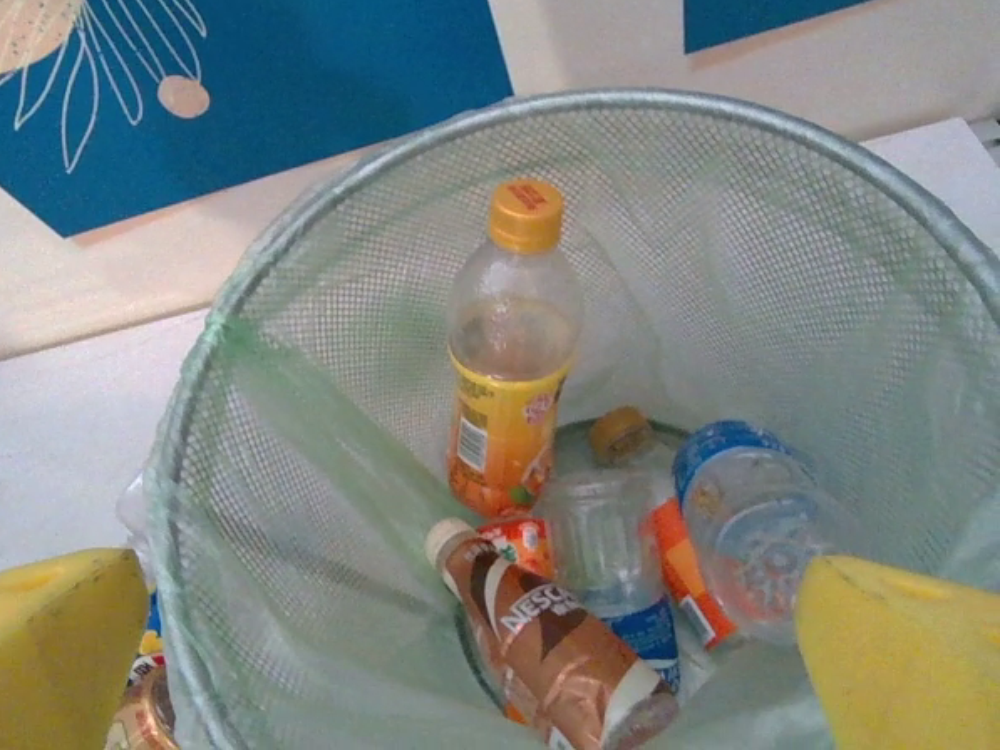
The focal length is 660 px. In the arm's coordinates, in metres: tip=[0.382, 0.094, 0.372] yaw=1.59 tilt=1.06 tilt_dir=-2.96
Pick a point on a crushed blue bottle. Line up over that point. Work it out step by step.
Crushed blue bottle: at (749, 516)
Going straight down, the gripper lands at: (616, 703)
Error right in the picture ≈ 0.064 m
Error up in the picture ≈ 0.067 m
Picture right, in the arm's axes = (cos(yaw), sin(yaw)) = (cos(1.59), sin(1.59)) = (-0.019, 1.000)
Picture up, in the arm's axes = (-sin(yaw), cos(yaw)) = (-1.000, -0.019)
Move = error right × picture right + error up × picture up = 0.064 × (-0.019, 1.000) + 0.067 × (-1.000, -0.019) = (-0.068, 0.063) m
New position = tip + move = (0.382, 0.094) + (-0.068, 0.063) = (0.314, 0.157) m
Length of the move = √((-0.068)² + 0.063²) = 0.093 m
Lined up before the move (within 0.02 m)? 0.093 ≥ 0.02, so no
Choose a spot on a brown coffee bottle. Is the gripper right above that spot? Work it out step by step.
Brown coffee bottle: at (556, 650)
Going straight down, the gripper lands at: (616, 703)
Error right in the picture ≈ -0.025 m
Error up in the picture ≈ 0.022 m
Picture right, in the arm's axes = (cos(yaw), sin(yaw)) = (cos(1.59), sin(1.59)) = (-0.019, 1.000)
Picture up, in the arm's axes = (-sin(yaw), cos(yaw)) = (-1.000, -0.019)
Move = error right × picture right + error up × picture up = -0.025 × (-0.019, 1.000) + 0.022 × (-1.000, -0.019) = (-0.022, -0.025) m
New position = tip + move = (0.382, 0.094) + (-0.022, -0.025) = (0.360, 0.069) m
Length of the move = √((-0.022)² + (-0.025)²) = 0.033 m
Lined up (within 0.02 m)? 0.033 ≥ 0.02, so no
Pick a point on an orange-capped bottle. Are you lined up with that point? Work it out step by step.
Orange-capped bottle: at (506, 349)
Going straight down, the gripper lands at: (616, 703)
Error right in the picture ≈ -0.026 m
Error up in the picture ≈ 0.138 m
Picture right, in the arm's axes = (cos(yaw), sin(yaw)) = (cos(1.59), sin(1.59)) = (-0.019, 1.000)
Picture up, in the arm's axes = (-sin(yaw), cos(yaw)) = (-1.000, -0.019)
Move = error right × picture right + error up × picture up = -0.026 × (-0.019, 1.000) + 0.138 × (-1.000, -0.019) = (-0.138, -0.029) m
New position = tip + move = (0.382, 0.094) + (-0.138, -0.029) = (0.244, 0.065) m
Length of the move = √((-0.138)² + (-0.029)²) = 0.141 m
Lined up (within 0.02 m)? 0.141 ≥ 0.02, so no
